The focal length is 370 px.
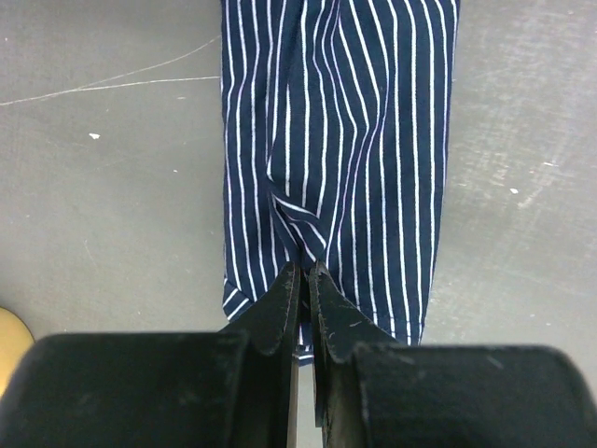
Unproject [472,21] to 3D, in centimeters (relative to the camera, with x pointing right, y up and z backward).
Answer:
(6.5, 7.8, -13.9)

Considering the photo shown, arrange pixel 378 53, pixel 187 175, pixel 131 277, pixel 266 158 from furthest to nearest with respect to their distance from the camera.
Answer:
pixel 131 277, pixel 187 175, pixel 266 158, pixel 378 53

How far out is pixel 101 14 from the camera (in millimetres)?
178

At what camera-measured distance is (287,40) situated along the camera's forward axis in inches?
6.02

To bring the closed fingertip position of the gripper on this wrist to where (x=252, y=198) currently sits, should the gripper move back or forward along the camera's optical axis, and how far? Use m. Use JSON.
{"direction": "forward", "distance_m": 0.023}

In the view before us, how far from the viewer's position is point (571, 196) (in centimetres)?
14.7

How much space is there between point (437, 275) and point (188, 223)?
0.130 m

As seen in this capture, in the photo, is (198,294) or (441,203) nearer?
(441,203)

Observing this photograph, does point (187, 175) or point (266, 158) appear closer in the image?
point (266, 158)

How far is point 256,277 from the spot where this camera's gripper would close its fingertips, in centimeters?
3.8

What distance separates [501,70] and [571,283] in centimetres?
9.5

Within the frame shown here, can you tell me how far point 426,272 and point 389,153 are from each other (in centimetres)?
5.6

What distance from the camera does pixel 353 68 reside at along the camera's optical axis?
14.7 centimetres

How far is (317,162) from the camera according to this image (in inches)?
6.22

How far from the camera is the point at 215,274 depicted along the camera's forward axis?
0.202 metres

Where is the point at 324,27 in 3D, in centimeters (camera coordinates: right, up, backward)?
(0.9, 8.0, -14.8)

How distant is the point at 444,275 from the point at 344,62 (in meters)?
0.105

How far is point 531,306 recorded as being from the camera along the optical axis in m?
0.163

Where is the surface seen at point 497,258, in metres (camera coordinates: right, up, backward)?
(0.086, -0.015, -0.161)

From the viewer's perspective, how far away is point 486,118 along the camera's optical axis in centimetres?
14.7

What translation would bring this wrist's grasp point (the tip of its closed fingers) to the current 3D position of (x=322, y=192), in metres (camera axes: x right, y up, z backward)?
(0.007, 0.033, -0.011)

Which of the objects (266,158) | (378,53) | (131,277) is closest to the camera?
(378,53)

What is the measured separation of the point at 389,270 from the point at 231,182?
84mm

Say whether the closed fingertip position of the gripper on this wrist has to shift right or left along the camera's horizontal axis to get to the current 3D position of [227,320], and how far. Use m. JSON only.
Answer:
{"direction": "left", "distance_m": 0.045}

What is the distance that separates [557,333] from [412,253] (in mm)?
76

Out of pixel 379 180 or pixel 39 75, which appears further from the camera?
pixel 39 75

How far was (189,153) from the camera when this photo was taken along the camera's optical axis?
0.186 m
